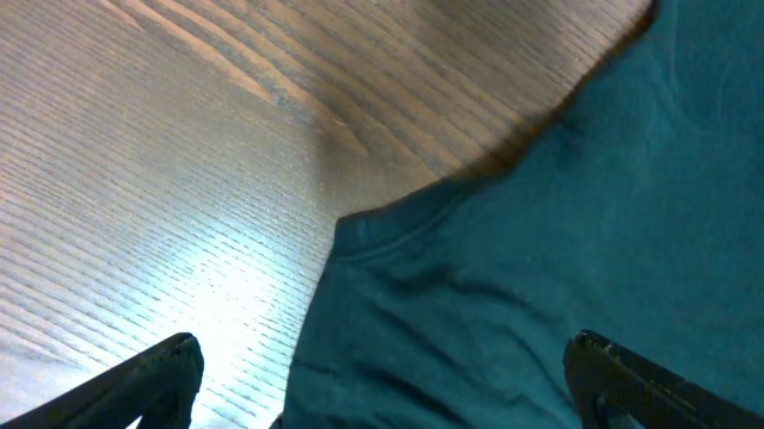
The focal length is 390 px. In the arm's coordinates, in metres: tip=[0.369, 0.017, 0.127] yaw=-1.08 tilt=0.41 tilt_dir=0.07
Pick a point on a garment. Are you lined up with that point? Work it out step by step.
Garment: at (605, 242)
Where the gripper would land: (342, 252)
Gap right in the image ~ 0.172 m
Gap up in the image ~ 0.002 m
Image right, in the arm's axes = (cos(yaw), sin(yaw)) = (cos(-1.08), sin(-1.08)) = (0.471, -0.882)
Image up, in the arm's axes = (-sin(yaw), cos(yaw)) = (0.882, 0.471)
Move = gap right * image right + gap up * image up = 0.172 * (0.471, -0.882) + 0.002 * (0.882, 0.471) = (0.083, -0.151) m
New position = tip + move = (0.369, 0.017) + (0.083, -0.151) = (0.452, -0.134) m
Distance to move = sqrt(0.083**2 + (-0.151)**2) = 0.172 m
Lined up (within 0.02 m)? 0.172 >= 0.02, so no
